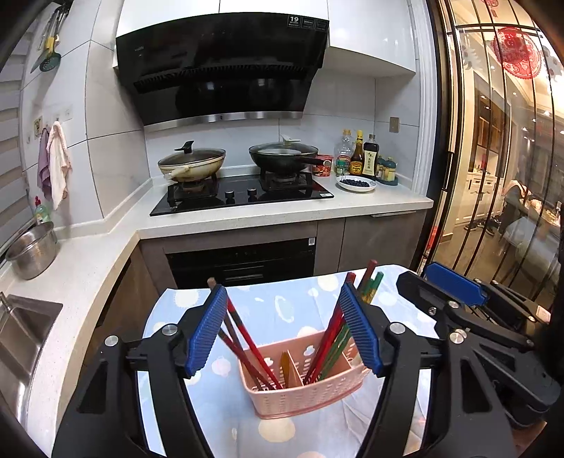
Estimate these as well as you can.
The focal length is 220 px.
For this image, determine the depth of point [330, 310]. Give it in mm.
445 millimeters

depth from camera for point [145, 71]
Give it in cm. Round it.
58 centimeters

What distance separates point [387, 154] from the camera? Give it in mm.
1192 millimeters

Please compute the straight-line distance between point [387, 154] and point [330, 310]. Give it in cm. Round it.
113 centimeters

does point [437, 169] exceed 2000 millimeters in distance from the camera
no

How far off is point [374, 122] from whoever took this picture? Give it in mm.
1251 millimeters

